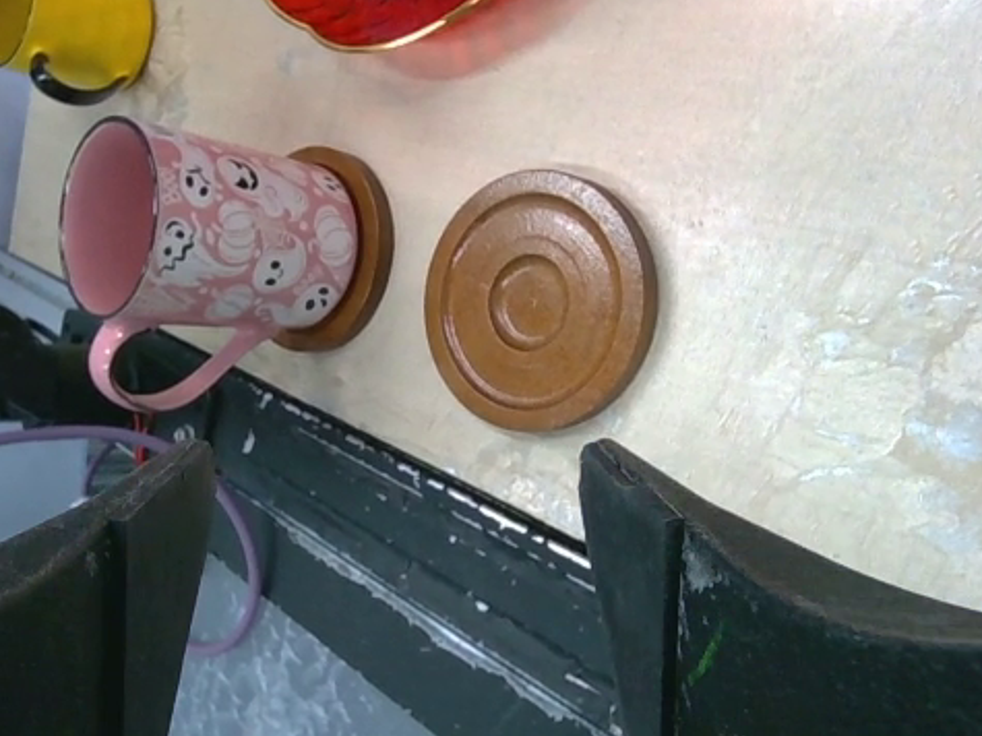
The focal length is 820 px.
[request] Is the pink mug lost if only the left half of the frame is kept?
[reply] no
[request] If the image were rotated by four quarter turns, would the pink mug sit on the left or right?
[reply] left
